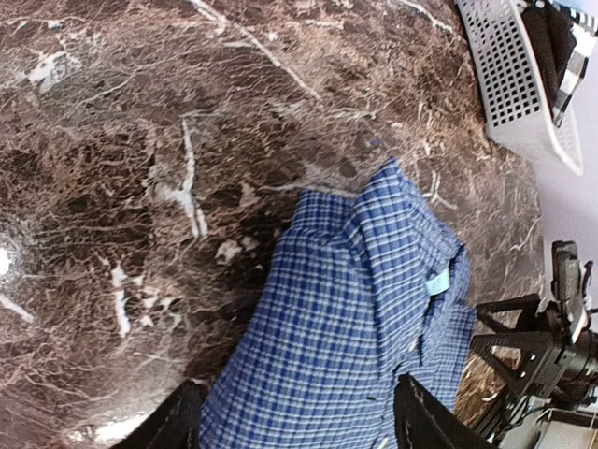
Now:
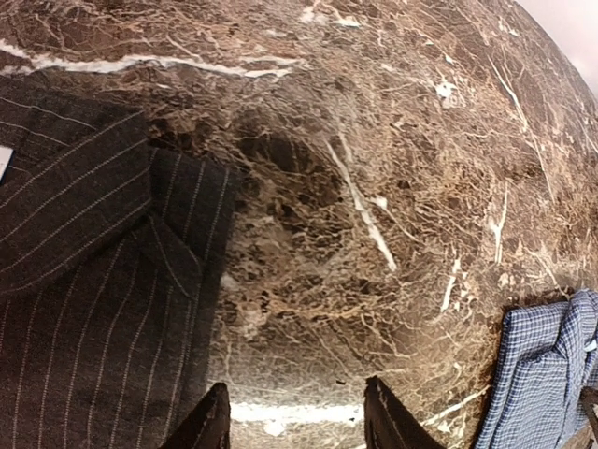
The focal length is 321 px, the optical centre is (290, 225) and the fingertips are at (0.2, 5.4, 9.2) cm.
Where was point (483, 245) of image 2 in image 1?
[158, 228]
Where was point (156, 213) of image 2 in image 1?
out of view
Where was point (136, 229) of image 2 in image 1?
out of view
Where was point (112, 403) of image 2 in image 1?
out of view
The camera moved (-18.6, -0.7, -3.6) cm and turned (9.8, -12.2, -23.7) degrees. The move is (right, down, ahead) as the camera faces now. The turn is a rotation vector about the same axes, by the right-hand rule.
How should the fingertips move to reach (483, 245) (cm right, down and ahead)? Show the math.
In image 1: (158, 228)
Lens distortion: too large to triangulate
Depth by eye ~ 21.6 cm
Right of the camera ~ 14.8 cm
Down from the camera ~ 1.5 cm
Offset = (right, down, depth) - fingertips = (14.8, 1.5, 21.6) - (0.2, 5.4, 9.2) = (14.6, -3.9, 12.4) cm
Would closing now pinch that exact spot? no
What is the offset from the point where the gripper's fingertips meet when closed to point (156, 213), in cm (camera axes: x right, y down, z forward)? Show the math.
In image 1: out of view, so can't triangulate
Depth by eye ~ 13.0 cm
Right of the camera ~ -5.8 cm
Down from the camera ~ -0.5 cm
Offset = (right, down, depth) - fingertips = (-5.8, -0.5, 13.0) - (0.2, 5.4, 9.2) = (-6.0, -5.9, 3.8) cm
Would closing now pinch that exact spot? no
